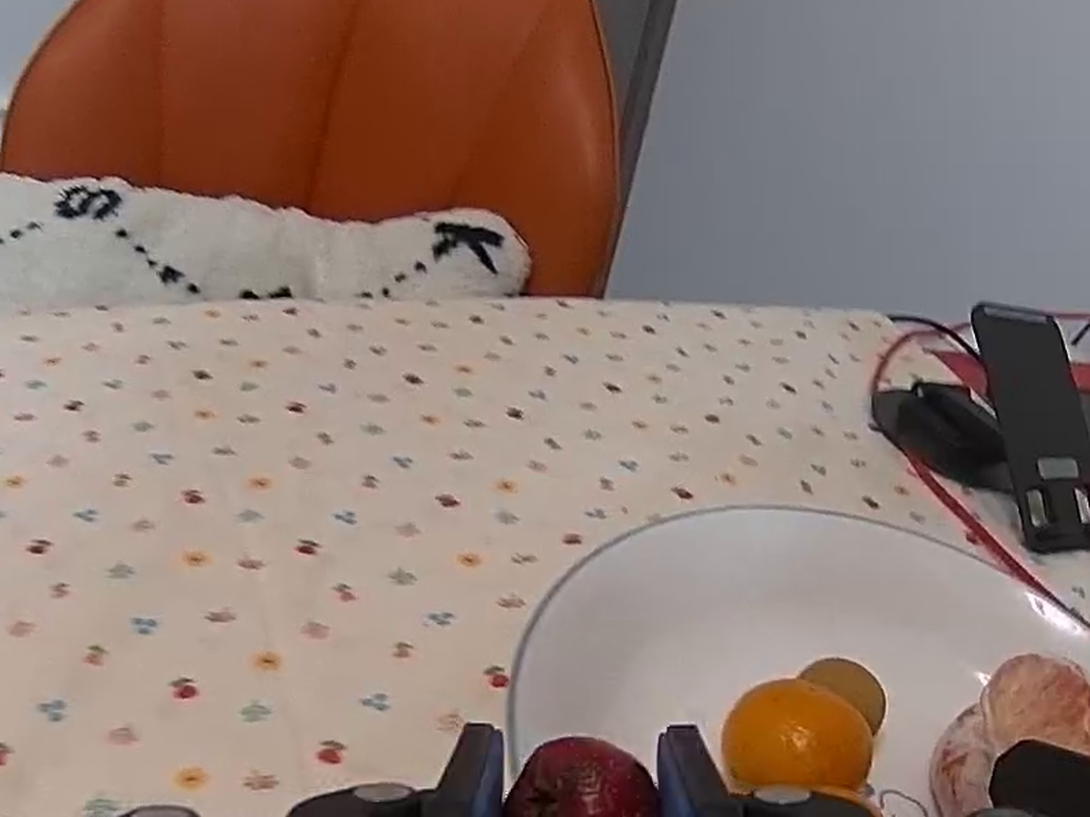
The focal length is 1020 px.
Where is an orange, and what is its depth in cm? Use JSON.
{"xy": [799, 734], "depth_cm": 24.0}
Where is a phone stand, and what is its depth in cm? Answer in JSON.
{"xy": [1038, 430], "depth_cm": 42.7}
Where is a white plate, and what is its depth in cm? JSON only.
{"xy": [737, 553], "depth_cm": 30.7}
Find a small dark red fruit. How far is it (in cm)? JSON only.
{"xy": [582, 809], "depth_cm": 14.1}
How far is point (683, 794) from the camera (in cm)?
12.4
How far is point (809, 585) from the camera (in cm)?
31.3
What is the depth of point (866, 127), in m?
1.270
